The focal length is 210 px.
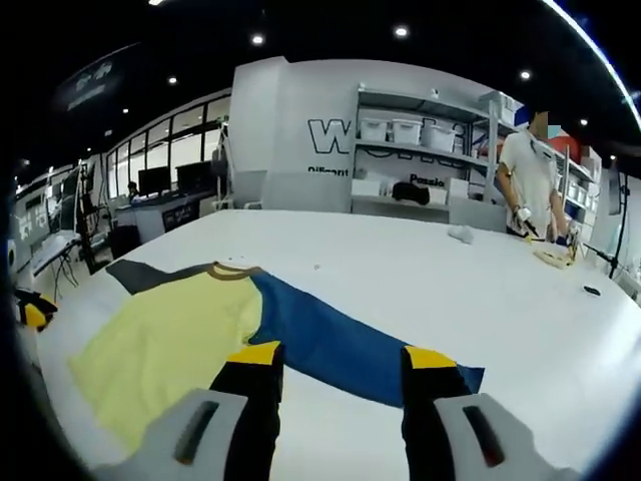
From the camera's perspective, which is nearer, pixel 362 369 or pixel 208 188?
pixel 362 369

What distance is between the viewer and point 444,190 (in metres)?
1.912

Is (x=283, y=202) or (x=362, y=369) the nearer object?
(x=362, y=369)

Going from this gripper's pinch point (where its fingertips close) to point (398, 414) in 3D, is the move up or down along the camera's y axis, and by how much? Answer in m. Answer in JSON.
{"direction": "down", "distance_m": 0.114}

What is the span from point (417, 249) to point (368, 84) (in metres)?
2.494

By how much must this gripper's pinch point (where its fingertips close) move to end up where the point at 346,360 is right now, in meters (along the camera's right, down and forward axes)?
(0.005, 0.080, 0.112)

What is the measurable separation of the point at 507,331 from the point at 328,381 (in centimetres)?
31.7

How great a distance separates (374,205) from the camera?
234.2cm

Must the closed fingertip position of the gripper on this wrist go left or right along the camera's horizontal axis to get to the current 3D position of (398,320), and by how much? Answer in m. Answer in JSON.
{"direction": "right", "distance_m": 0.093}

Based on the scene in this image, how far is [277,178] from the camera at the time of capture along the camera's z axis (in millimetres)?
1305

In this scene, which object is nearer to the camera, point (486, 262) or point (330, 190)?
point (486, 262)

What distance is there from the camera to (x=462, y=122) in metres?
1.988

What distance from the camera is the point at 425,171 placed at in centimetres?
232.3

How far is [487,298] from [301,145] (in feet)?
8.517

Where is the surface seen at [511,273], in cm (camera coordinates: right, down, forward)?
(53.2, 6.3, 46.3)

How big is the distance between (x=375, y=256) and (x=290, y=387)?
1.350 feet

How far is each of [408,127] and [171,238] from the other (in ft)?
6.538

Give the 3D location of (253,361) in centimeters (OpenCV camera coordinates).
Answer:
(-3.5, 4.8, 8.0)

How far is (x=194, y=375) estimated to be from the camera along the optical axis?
18.4cm

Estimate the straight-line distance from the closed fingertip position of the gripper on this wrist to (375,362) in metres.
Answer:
0.143

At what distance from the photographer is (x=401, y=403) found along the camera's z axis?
0.177 metres

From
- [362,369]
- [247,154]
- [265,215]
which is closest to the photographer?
[362,369]

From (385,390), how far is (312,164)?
262.0 cm

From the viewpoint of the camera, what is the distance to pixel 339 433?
148 millimetres

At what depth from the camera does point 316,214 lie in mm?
978

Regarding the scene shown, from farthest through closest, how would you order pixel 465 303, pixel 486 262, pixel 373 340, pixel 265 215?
pixel 265 215
pixel 486 262
pixel 465 303
pixel 373 340

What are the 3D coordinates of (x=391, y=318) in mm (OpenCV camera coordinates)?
(94, 107, 320)
